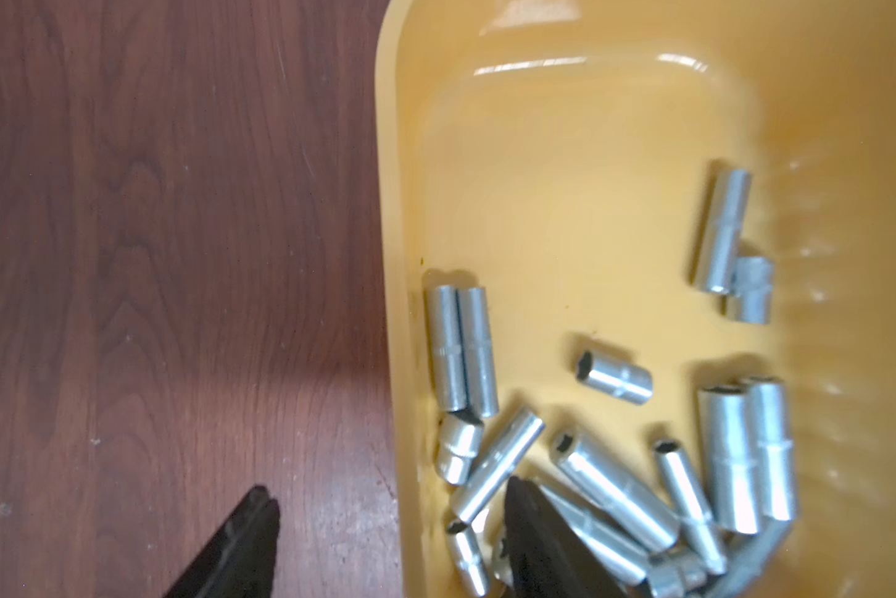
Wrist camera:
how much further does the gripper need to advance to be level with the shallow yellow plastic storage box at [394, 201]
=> 44 mm more.
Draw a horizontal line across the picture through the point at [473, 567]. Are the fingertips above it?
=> Yes.
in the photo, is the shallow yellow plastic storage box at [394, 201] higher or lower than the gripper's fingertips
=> The shallow yellow plastic storage box at [394, 201] is higher in the photo.
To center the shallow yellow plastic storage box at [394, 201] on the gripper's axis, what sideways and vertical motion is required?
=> The gripper should go 1 mm left and 49 mm up.
